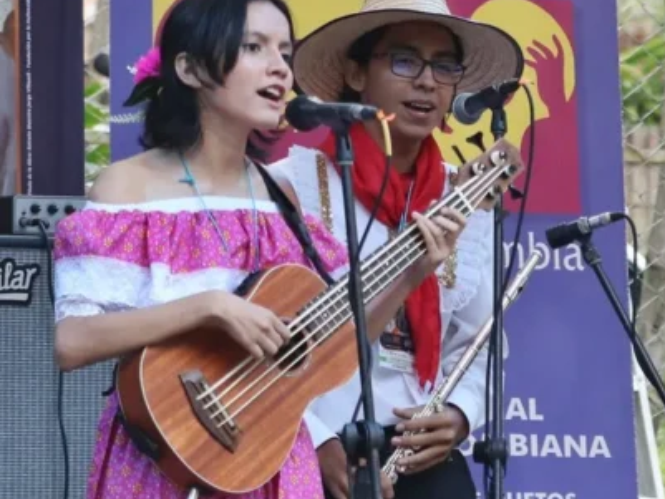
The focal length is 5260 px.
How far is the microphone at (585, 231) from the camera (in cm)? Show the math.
Edge pixels: (546, 240), (626, 215)
Actual size across the view ≈ 15.5 cm
Size in the image = √((626 − 546)² + (240 − 215)²) = 84 px
Distance from the camera = focal length × actual size / size in the image = 5260 × 15.5 / 84 = 970.6 cm
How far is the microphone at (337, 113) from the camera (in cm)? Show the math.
Edge pixels: (286, 107), (377, 119)
Actual size across the view ≈ 15.7 cm
Size in the image = √((377 − 286)² + (119 − 107)²) = 92 px
Distance from the camera = focal length × actual size / size in the image = 5260 × 15.7 / 92 = 897.6 cm
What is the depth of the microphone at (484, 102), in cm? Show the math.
Edge pixels: (451, 111), (518, 89)
Actual size across the view ≈ 12.9 cm
Size in the image = √((518 − 451)² + (111 − 89)²) = 71 px
Distance from the camera = focal length × actual size / size in the image = 5260 × 12.9 / 71 = 955.7 cm
